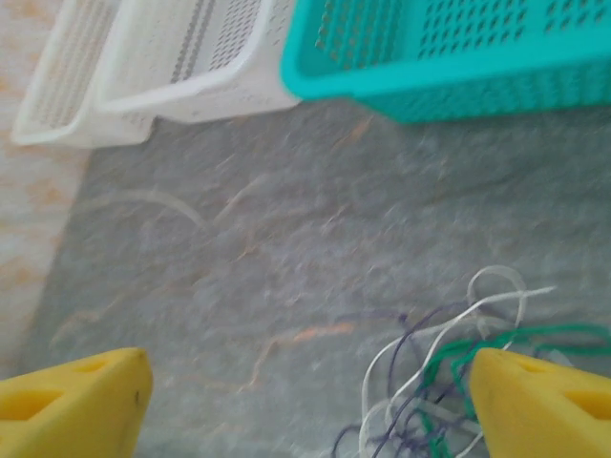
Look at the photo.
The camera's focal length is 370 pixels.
In the photo, the teal basket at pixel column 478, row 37 is found to the right of the gripper.
The teal basket sits 28.0 cm from the camera.
